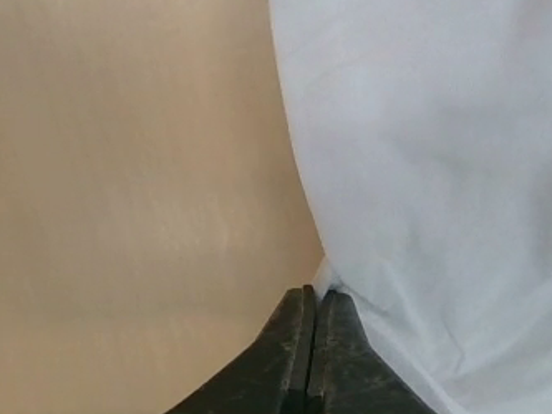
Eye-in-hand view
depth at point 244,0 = 0.17 m
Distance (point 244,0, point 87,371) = 0.12 m
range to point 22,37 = 0.18 m
